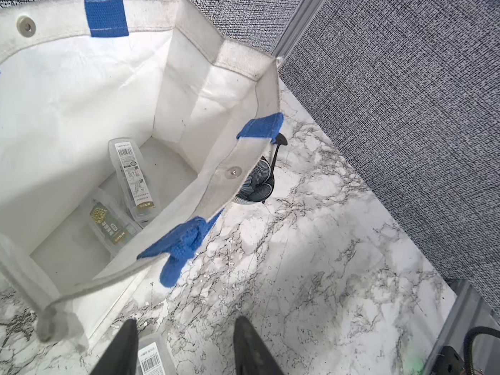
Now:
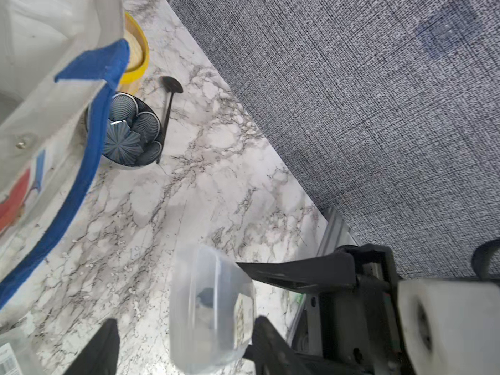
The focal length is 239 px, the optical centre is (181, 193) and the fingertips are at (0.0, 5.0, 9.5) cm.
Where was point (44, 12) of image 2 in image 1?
[217, 95]
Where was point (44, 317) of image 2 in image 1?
[174, 307]
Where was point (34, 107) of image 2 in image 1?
[228, 152]
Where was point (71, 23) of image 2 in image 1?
[232, 101]
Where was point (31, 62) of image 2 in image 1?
[197, 124]
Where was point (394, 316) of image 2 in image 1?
out of view
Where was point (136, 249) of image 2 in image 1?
[242, 272]
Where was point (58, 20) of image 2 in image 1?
[224, 99]
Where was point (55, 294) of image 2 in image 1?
[182, 291]
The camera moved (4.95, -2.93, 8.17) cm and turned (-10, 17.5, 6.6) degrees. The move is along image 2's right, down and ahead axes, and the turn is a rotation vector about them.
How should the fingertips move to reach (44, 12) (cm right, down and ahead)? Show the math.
Match in image 1: (217, 95)
Lens distortion: small
With the camera's turn undone = (217, 95) rotated by (10, -17.5, -6.6) degrees = (128, 41)
Disparity in x = 128 − 44 = 84 px
Pixels from centre = 128 − 181 = -53 px
Depth = (focal length × move right − pixels from centre × move ahead) / disparity = (239 × 4.95 − (-53) × 8.17) / 84 = (1183.05 − (-433.01)) / 84 = 1616.06 / 84 = 19.2 cm
Right of the camera ≈ -11.1 cm
Down from the camera ≈ -13.6 cm
From the fingertips = (right, down, depth) − fingertips = (-11.1, -13.6, 19.2) − (0.0, 5.0, 9.5) = (-11.1, -18.6, 9.7) cm
Between the fingers? no
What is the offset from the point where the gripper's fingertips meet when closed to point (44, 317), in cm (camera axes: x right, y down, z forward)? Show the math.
Match in image 1: (174, 307)
Lens distortion: small
With the camera's turn undone = (174, 307) rotated by (10, -17.5, -6.6) degrees = (112, 267)
Disparity in x = 112 − 44 = 68 px
Pixels from centre = 112 − 181 = -69 px
Depth = (focal length × move right − pixels from centre × move ahead) / disparity = (239 × 4.95 − (-69) × 8.17) / 68 = (1183.05 − (-563.73)) / 68 = 1746.78 / 68 = 25.7 cm
Right of the camera ≈ -14.9 cm
Down from the camera ≈ 12.4 cm
From the fingertips = (right, down, depth) − fingertips = (-14.9, 12.4, 25.7) − (0.0, 5.0, 9.5) = (-14.9, 7.4, 16.2) cm
Between the fingers? no
